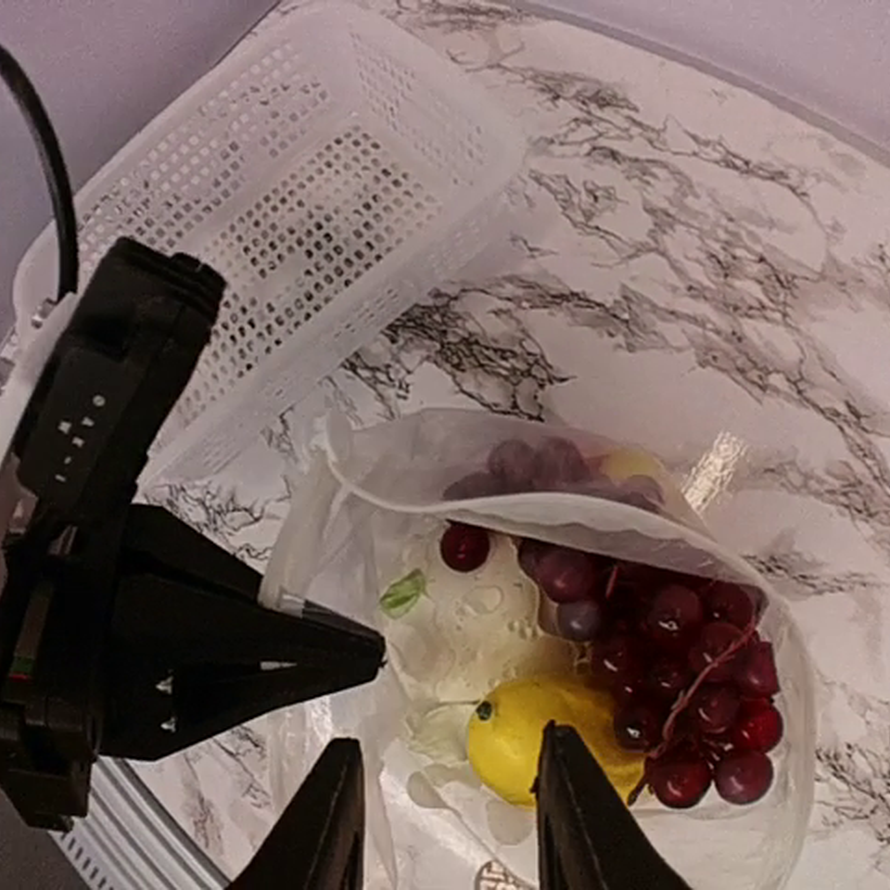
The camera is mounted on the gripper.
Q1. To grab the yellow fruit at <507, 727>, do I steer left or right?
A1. right

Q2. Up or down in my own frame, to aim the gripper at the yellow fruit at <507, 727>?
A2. down

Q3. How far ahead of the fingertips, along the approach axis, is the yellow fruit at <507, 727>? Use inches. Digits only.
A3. 3.3

